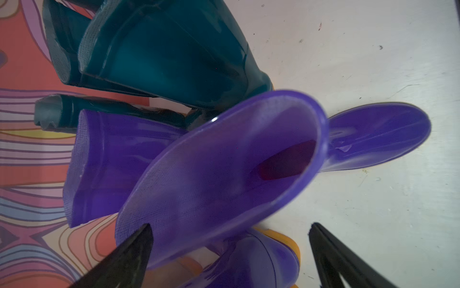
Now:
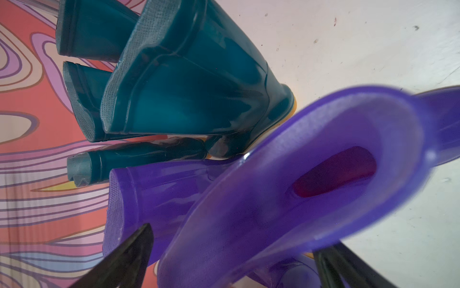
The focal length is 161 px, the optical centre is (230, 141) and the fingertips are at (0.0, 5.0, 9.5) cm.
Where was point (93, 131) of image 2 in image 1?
[68, 73]
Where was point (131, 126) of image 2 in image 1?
[108, 73]
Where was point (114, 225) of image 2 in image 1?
[78, 166]
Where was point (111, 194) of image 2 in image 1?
[79, 137]
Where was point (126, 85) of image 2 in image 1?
[108, 29]
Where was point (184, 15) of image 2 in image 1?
out of view
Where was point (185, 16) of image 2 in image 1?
out of view
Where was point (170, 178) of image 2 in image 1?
[143, 133]
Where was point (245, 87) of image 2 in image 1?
[225, 63]
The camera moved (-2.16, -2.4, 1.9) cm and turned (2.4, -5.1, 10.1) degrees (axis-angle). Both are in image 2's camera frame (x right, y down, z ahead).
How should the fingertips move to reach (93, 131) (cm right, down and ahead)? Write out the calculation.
Same point in image 1: (68, 73)
Lens distortion: small, but non-square pixels can throw off triangulation
Depth by eye ≈ 20.3 cm
Right of the camera = (x - centre x) · depth / focal length = (93 - 230) · 20.3 / 161 = -17.3 cm
Down from the camera = (y - centre y) · depth / focal length = (131 - 141) · 20.3 / 161 = -1.3 cm
Offset = (right, down, depth) - fingertips = (-17.3, -1.3, 20.3) - (0.0, 5.0, 9.5) = (-17.3, -6.3, 10.8) cm
Would the fingertips close on that exact spot? no
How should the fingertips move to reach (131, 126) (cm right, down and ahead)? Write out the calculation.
Same point in image 1: (108, 73)
Lens distortion: small, but non-square pixels can throw off triangulation
Depth by eye ≈ 17.1 cm
Right of the camera = (x - centre x) · depth / focal length = (131 - 230) · 17.1 / 161 = -10.5 cm
Down from the camera = (y - centre y) · depth / focal length = (126 - 141) · 17.1 / 161 = -1.6 cm
Offset = (right, down, depth) - fingertips = (-10.5, -1.6, 17.1) - (0.0, 5.0, 9.5) = (-10.5, -6.6, 7.6) cm
Would the fingertips close on that exact spot? no
